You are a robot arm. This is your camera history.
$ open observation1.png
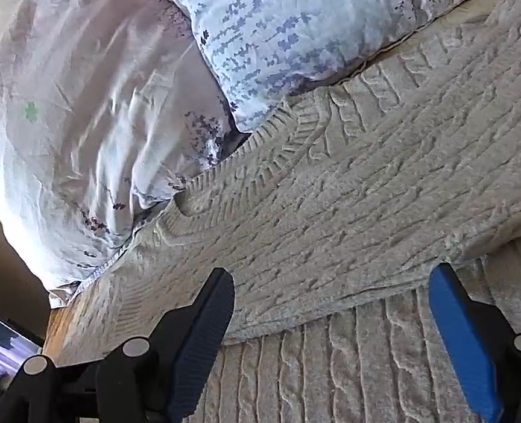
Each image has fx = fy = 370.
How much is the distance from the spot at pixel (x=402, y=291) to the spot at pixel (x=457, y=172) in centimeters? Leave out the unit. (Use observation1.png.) 5.7
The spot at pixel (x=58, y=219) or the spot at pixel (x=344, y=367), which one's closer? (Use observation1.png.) spot at pixel (x=344, y=367)
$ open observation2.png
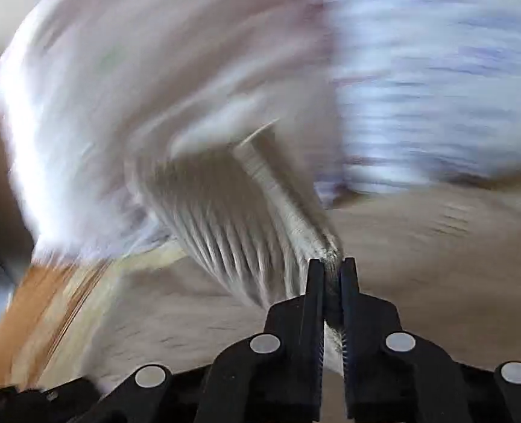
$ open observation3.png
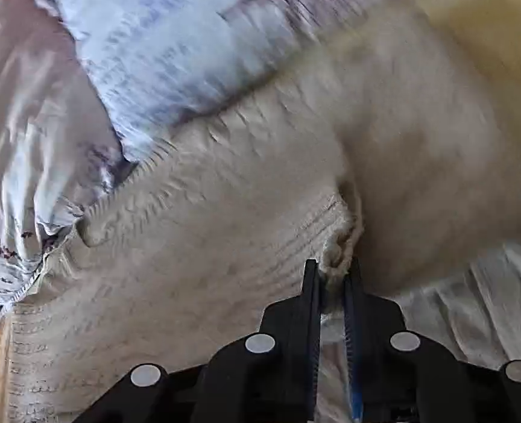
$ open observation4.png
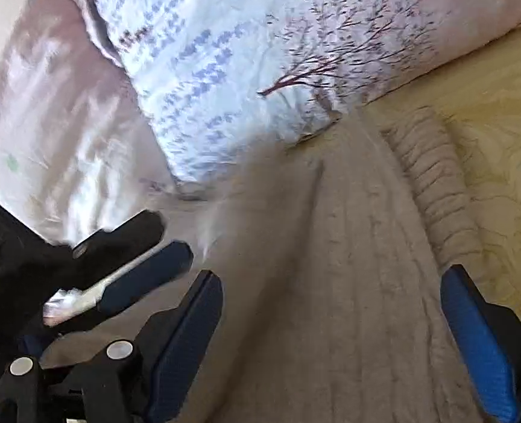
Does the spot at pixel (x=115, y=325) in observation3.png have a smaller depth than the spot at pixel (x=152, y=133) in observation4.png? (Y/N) Y
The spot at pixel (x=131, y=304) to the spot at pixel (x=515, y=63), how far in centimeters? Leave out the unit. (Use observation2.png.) 38.4
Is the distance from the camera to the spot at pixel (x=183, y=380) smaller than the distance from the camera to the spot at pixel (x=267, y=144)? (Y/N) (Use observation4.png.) Y
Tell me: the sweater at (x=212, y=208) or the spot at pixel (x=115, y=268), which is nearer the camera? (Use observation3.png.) sweater at (x=212, y=208)
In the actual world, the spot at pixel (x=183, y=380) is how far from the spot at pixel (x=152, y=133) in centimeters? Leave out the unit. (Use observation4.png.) 34.7
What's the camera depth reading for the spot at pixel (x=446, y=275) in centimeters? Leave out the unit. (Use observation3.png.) 11.1
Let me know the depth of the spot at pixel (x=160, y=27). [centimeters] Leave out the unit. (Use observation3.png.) 23.5
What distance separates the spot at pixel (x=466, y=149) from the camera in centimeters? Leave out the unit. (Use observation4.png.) 18.5
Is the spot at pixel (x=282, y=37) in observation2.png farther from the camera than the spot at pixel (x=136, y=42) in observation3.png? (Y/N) Y
